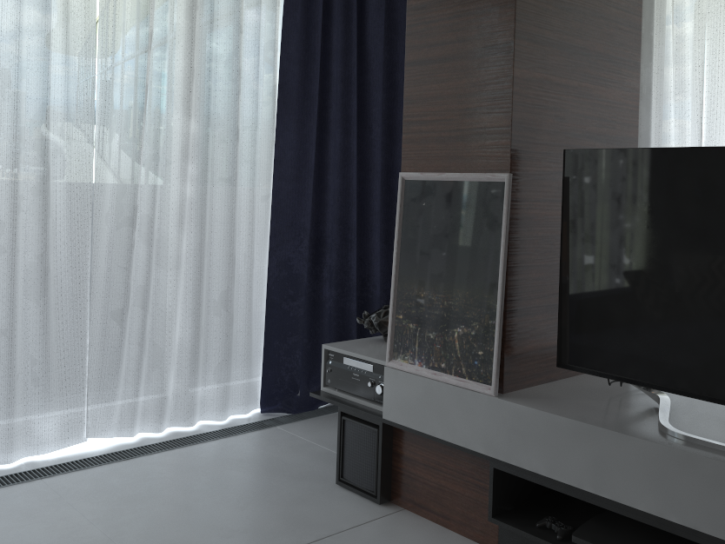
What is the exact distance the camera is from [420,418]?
8.85 ft

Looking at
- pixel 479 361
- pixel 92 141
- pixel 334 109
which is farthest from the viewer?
pixel 334 109

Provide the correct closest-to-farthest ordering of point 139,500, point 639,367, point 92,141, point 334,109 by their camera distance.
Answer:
point 639,367, point 139,500, point 92,141, point 334,109

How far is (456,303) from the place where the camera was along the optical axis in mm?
2579

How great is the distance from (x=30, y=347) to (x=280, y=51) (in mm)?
1774

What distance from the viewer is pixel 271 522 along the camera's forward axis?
8.91 feet

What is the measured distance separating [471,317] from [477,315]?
3 centimetres

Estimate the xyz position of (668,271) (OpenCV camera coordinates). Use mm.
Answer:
(879, -1, 2200)

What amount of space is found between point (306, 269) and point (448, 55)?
1.69 meters

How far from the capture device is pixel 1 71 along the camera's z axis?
117 inches

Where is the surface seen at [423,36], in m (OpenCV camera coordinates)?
(0.22, -0.84, 2.66)

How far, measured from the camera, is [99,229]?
3.28m

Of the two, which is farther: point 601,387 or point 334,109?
point 334,109

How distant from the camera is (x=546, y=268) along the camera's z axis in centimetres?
259

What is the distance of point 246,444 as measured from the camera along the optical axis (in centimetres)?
349

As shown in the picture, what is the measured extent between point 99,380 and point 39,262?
59cm

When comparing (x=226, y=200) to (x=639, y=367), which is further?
(x=226, y=200)

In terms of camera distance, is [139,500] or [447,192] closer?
[447,192]

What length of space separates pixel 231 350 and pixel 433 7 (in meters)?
1.95

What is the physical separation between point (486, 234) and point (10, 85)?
6.39ft

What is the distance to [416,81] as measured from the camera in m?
2.70

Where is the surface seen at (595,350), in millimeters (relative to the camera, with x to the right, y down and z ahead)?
(721, 241, 2398)

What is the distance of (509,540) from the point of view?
98.7 inches
